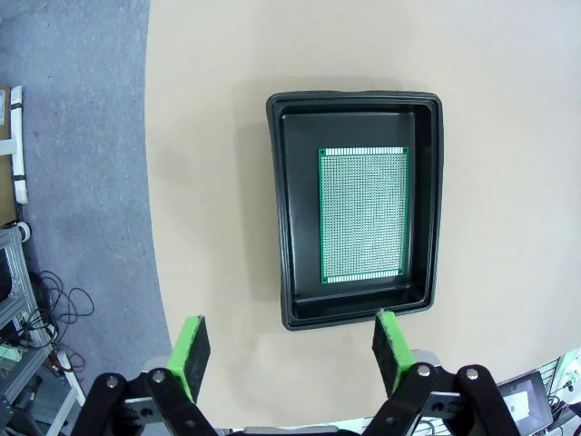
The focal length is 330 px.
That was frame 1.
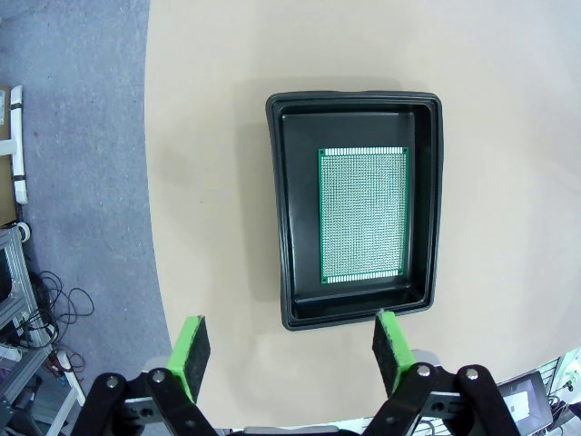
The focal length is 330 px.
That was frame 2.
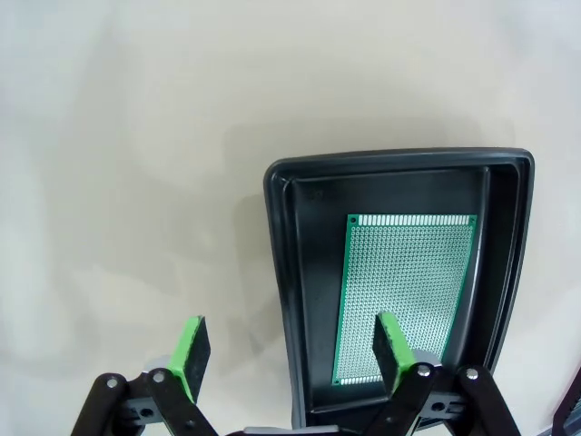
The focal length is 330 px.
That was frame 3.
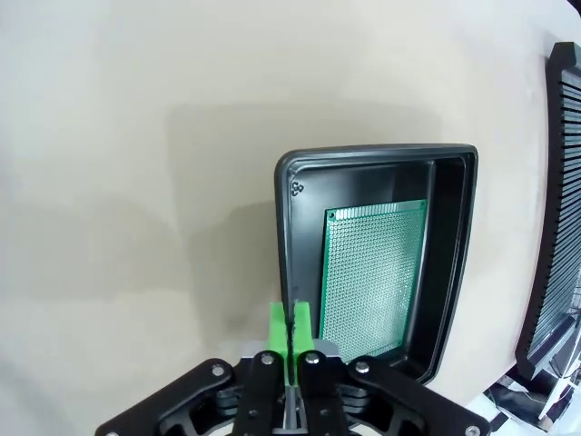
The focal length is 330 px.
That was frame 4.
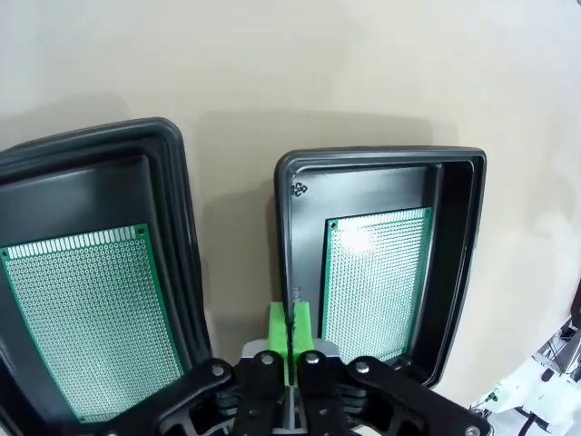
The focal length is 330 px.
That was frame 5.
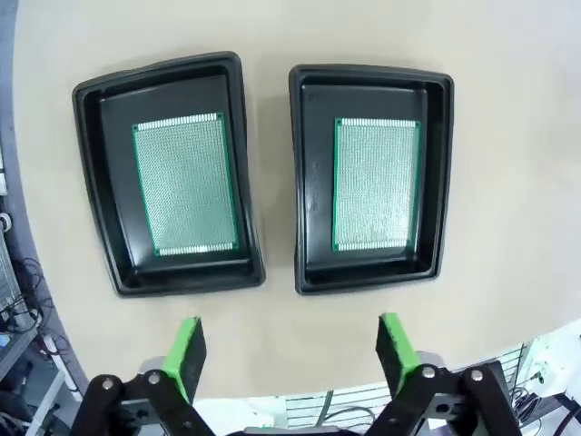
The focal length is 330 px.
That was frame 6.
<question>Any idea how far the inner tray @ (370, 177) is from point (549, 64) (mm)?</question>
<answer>Approx. 269 mm</answer>
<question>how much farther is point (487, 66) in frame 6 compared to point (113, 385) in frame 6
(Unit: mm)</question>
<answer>Approx. 156 mm</answer>
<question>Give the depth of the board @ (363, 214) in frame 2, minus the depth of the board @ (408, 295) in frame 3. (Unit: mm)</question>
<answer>96 mm</answer>
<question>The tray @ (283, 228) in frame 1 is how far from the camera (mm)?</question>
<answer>Approx. 246 mm</answer>
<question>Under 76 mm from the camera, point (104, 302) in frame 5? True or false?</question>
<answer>False</answer>
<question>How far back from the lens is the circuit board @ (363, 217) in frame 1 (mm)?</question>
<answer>Approx. 282 mm</answer>
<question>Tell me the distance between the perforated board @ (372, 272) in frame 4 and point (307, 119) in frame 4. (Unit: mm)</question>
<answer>Approx. 101 mm</answer>
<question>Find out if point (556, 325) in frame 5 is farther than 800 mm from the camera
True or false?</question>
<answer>False</answer>
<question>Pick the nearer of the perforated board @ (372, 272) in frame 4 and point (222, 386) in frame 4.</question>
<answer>Point (222, 386) in frame 4</answer>
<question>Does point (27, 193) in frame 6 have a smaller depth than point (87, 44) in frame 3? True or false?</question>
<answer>False</answer>
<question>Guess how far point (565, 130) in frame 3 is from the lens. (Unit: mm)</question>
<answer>Approx. 158 mm</answer>
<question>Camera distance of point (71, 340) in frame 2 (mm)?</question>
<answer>Approx. 1232 mm</answer>
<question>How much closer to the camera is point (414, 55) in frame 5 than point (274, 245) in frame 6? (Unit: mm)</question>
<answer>126 mm</answer>
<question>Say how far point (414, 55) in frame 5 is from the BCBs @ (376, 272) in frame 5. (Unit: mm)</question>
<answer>Approx. 137 mm</answer>
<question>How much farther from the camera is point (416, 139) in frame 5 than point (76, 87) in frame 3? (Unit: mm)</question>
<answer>53 mm</answer>
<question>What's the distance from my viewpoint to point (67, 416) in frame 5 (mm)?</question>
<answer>Approx. 146 mm</answer>
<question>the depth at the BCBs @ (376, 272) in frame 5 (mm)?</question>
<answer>Approx. 198 mm</answer>
